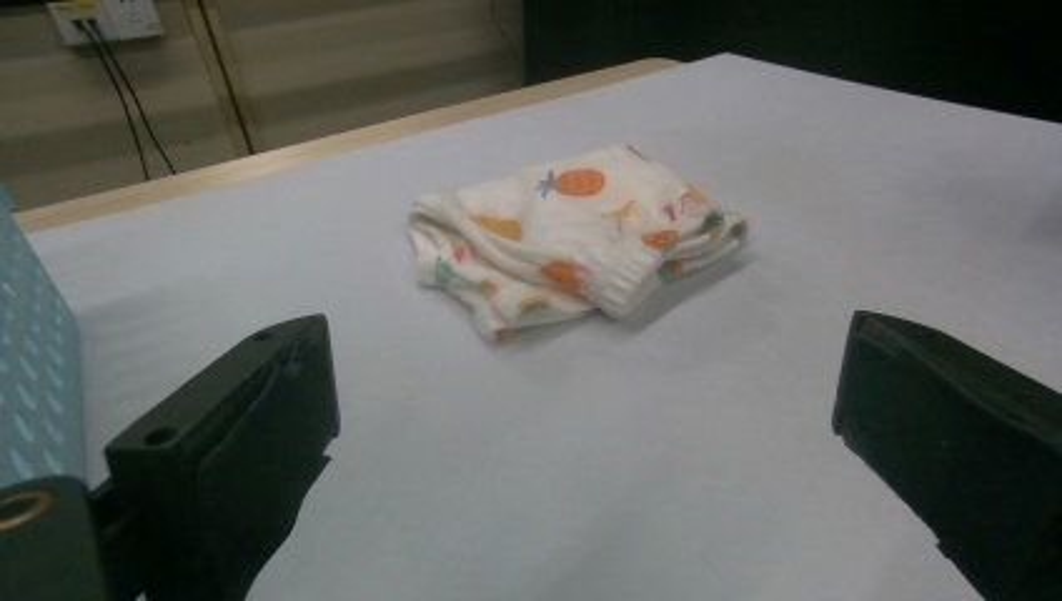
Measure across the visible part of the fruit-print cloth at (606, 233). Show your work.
True size ≈ 15.2 cm
Opposite edges: (423, 282), (718, 205)
Size in pixels = √((718 − 423)² + (282 − 205)²) = 305 px
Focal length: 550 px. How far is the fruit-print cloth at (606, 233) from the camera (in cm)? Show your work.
Depth = focal length × true size / size in pixels = 550 × 15.2 / 305 = 27.4 cm
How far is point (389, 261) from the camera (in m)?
0.29
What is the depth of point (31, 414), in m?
0.16
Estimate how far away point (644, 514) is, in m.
0.17
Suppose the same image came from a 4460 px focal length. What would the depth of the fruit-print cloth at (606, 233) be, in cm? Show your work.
Depth = focal length × true size / size in pixels = 4460 × 15.2 / 305 = 222.3 cm
